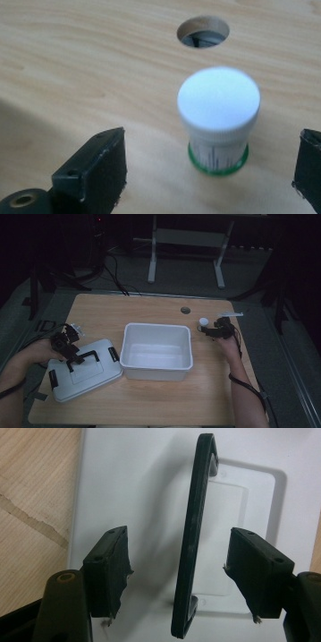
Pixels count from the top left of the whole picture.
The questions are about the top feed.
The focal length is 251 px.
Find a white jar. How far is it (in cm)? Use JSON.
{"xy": [219, 119], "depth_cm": 11.6}
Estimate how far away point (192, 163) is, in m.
0.164
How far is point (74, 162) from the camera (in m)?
0.072
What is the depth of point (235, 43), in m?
0.224
